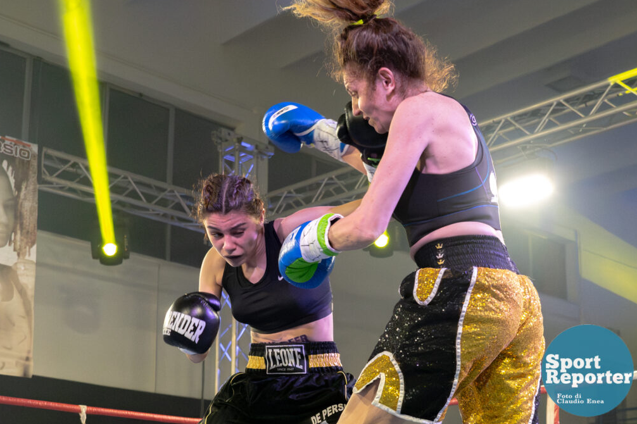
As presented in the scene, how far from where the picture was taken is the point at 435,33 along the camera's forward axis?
21.6 ft

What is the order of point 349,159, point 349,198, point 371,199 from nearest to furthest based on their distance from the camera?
point 371,199, point 349,159, point 349,198

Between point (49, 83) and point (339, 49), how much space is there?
5.33m

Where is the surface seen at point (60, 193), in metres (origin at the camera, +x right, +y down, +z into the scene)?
(-1.97, -0.14, 5.58)

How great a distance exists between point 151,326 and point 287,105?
4.99 meters

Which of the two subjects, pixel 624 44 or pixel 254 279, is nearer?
pixel 254 279

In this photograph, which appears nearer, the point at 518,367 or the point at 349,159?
the point at 518,367

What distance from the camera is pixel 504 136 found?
5309 mm

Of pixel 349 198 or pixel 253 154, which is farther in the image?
pixel 349 198

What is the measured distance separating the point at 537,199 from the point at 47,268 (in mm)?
3979

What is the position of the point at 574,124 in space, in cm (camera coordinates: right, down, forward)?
(175, -60, 500)

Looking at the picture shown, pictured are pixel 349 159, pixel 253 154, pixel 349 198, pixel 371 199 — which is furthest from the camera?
pixel 349 198

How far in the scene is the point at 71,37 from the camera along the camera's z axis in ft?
19.9

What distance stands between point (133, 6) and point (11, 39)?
3.52 feet

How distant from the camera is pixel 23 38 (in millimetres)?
5799

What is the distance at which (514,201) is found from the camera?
19.0 ft

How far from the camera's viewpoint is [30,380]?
568 centimetres

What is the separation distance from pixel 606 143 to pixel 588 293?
7.20ft

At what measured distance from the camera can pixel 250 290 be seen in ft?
6.92

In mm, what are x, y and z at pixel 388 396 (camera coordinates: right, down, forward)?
(116, 305, 1210)

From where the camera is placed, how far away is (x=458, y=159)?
4.26 ft

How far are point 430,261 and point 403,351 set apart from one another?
178 mm

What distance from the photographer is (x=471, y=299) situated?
122cm
